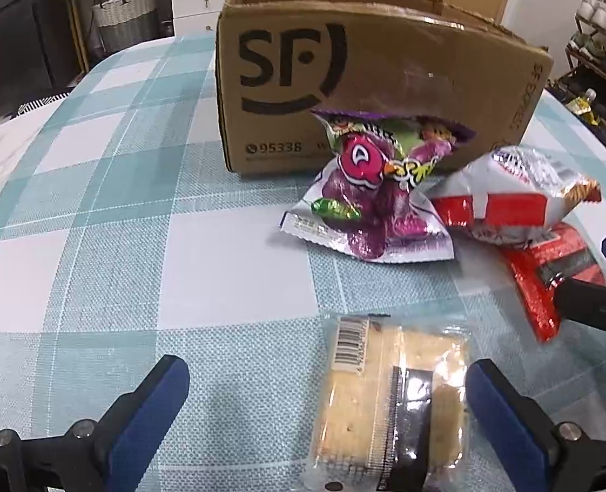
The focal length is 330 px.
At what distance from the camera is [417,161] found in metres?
0.15

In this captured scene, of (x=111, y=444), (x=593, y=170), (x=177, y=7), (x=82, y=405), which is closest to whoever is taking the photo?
(x=111, y=444)

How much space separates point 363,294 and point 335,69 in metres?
0.11

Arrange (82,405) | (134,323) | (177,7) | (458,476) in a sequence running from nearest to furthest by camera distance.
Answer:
1. (458,476)
2. (82,405)
3. (134,323)
4. (177,7)

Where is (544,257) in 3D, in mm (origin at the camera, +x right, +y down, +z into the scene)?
(131, 5, 147)

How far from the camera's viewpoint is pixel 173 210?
0.19 m

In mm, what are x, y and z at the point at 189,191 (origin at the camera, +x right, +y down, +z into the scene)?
(-71, -35, 198)

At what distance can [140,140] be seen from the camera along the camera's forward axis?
0.775ft

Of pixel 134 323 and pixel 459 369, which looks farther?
pixel 134 323

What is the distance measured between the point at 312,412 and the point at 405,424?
3.7 cm

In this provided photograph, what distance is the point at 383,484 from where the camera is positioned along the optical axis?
91 millimetres

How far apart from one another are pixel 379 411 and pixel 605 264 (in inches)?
8.79

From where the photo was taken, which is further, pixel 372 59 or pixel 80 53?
pixel 80 53

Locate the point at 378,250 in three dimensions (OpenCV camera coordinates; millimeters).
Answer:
(38, 2, 168)

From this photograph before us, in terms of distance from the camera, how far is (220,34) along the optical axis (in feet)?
0.43

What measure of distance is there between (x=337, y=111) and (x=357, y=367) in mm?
119

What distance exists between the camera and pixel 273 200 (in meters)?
0.20

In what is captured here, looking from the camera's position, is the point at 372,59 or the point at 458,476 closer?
the point at 458,476

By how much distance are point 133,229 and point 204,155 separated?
0.249ft

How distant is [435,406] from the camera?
106 millimetres

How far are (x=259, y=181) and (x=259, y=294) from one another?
81 mm

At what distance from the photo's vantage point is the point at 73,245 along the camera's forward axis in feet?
0.55

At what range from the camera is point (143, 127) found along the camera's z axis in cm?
24.9
